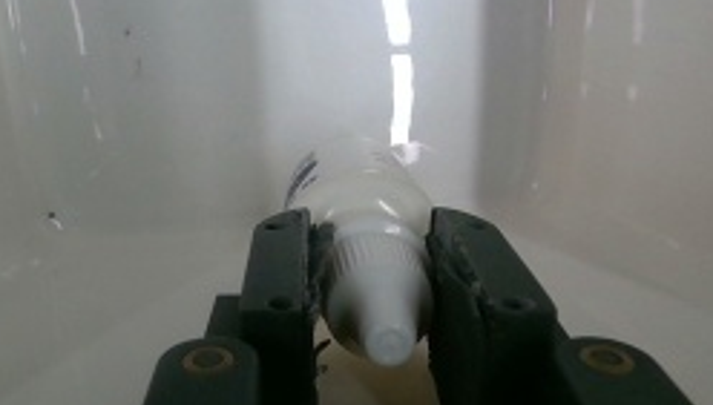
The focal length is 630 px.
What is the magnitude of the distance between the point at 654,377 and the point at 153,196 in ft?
0.465

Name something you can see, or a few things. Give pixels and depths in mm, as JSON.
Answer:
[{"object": "small white tube", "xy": [366, 254], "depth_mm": 101}]

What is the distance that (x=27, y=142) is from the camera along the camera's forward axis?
0.546ft

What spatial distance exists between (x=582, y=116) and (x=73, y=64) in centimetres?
14.5

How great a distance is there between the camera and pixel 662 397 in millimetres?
66

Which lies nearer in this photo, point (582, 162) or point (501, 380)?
point (501, 380)

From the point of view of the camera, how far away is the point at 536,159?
0.194m

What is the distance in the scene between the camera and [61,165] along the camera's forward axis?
17.0cm

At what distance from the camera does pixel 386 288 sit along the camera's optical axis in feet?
0.307

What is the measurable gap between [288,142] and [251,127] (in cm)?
1.1

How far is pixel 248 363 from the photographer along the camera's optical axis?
0.070m

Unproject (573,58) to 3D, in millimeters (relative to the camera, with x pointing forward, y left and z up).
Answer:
(187, -63, 42)

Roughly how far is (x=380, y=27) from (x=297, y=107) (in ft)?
0.106

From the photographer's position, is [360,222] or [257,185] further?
[257,185]

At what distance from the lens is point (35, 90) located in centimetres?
16.4

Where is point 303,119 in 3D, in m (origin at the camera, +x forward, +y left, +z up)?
(0.179, 0.015, 0.024)

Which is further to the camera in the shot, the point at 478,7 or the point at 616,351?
the point at 478,7

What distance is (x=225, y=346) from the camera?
73 mm
